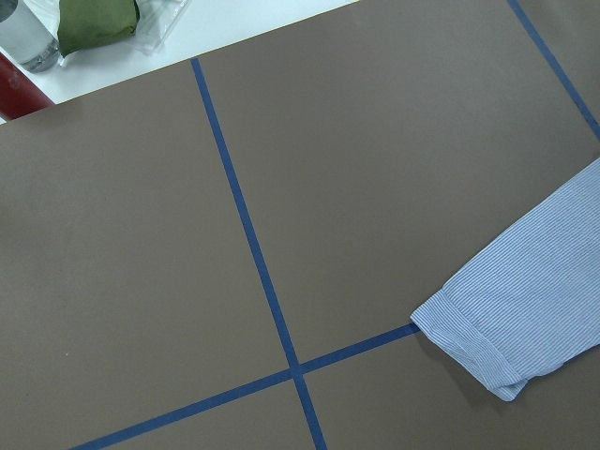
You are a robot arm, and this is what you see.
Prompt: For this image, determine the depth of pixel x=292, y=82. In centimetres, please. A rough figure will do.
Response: Roughly 53 cm.

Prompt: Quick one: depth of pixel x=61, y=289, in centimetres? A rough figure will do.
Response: Roughly 47 cm.

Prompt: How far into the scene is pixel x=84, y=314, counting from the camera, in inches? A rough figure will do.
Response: Roughly 18 in.

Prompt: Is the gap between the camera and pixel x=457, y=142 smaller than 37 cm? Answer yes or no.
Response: No.

